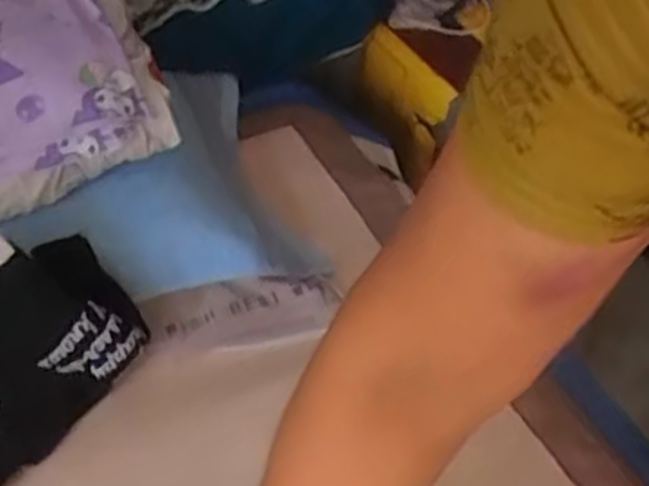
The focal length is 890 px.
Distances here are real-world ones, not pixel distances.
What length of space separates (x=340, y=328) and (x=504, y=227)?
0.12 metres

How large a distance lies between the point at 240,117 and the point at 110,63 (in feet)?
1.03

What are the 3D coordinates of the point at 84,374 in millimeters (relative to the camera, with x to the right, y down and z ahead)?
(-201, 109, 726)

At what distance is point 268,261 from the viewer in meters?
0.83

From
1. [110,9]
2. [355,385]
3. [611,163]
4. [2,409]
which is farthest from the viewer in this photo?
[110,9]

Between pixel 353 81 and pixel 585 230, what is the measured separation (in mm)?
894

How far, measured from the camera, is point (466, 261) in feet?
1.02

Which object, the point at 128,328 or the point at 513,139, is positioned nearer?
the point at 513,139

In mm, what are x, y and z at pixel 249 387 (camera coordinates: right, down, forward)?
(-66, 125, 766)

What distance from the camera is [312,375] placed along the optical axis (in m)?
0.39

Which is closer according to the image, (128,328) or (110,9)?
(128,328)

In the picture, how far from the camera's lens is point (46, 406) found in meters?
0.73

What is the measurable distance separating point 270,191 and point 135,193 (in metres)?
0.25

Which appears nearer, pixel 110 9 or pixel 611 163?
pixel 611 163

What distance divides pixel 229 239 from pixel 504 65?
568 millimetres

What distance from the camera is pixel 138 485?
705 mm

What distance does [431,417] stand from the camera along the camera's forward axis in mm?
378

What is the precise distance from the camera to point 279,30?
3.362ft

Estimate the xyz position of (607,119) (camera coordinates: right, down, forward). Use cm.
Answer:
(7.9, -3.5, 25.4)

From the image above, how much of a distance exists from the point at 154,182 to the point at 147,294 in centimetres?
10.7

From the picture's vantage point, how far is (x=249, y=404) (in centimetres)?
75.2

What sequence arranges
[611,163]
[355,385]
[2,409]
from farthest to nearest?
1. [2,409]
2. [355,385]
3. [611,163]

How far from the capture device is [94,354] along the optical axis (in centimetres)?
71.5
